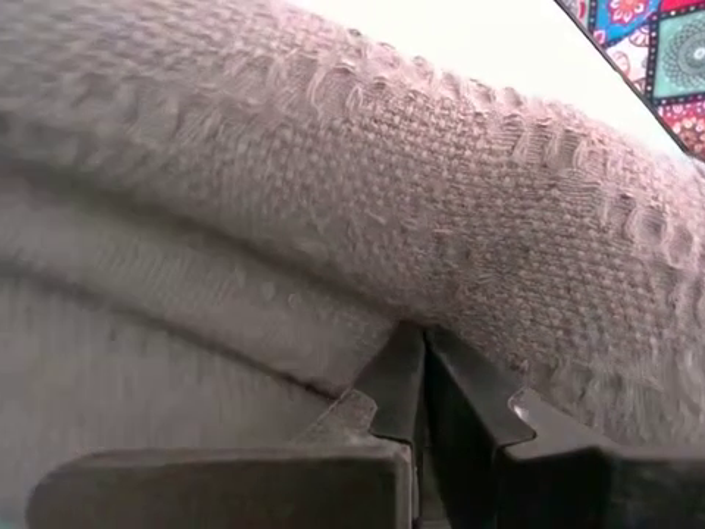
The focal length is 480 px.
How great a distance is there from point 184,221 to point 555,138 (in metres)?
0.09

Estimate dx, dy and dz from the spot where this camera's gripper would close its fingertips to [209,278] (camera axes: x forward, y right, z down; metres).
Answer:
(0.008, -0.051, -0.017)

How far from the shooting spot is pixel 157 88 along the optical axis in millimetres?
104

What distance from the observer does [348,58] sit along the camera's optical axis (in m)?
0.11

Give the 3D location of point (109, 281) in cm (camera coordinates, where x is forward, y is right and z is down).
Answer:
(11.7, -5.8, 0.4)

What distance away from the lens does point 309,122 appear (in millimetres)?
106

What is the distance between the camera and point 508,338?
108 mm

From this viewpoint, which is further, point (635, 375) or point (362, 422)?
point (635, 375)

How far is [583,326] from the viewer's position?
10.4 cm

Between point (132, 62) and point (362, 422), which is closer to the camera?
point (362, 422)

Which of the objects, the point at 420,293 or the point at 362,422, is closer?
the point at 362,422

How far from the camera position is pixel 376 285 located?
112mm

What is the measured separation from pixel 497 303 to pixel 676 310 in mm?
38

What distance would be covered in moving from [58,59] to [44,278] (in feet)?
0.17

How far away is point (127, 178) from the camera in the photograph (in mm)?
109

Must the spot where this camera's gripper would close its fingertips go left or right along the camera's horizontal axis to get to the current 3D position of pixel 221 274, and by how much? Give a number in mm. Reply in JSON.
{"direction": "left", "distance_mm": 48}

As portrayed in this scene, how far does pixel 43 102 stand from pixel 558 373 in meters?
0.13

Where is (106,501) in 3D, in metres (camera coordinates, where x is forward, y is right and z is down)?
(0.037, -0.019, 0.018)

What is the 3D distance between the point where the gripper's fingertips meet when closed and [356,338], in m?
0.02

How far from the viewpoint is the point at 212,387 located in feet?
0.38

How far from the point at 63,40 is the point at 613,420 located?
0.14 meters

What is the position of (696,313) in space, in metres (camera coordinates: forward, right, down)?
(0.098, 0.075, 0.011)

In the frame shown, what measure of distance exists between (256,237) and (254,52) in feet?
0.14

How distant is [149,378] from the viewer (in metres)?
0.12
